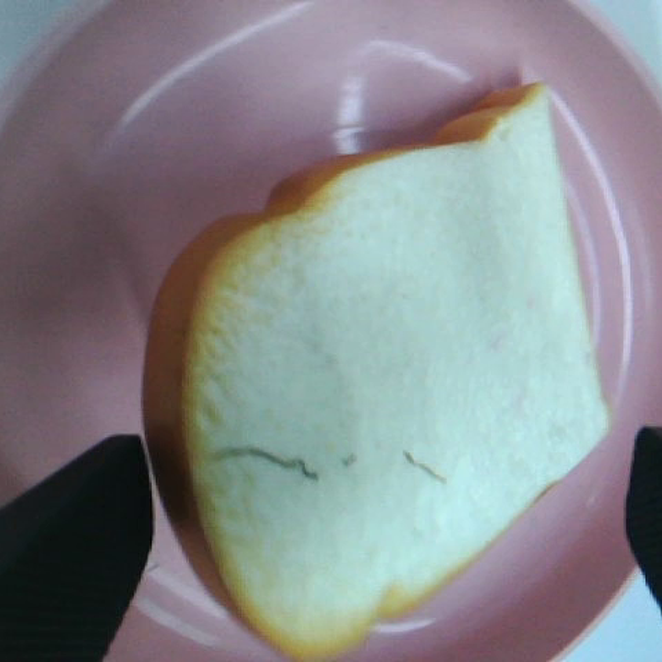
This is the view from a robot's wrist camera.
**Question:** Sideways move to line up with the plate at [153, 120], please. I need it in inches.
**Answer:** left by 2.1 in

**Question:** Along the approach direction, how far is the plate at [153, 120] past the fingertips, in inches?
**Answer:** 2.4 in

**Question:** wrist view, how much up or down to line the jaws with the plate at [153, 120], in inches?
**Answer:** up by 2.2 in

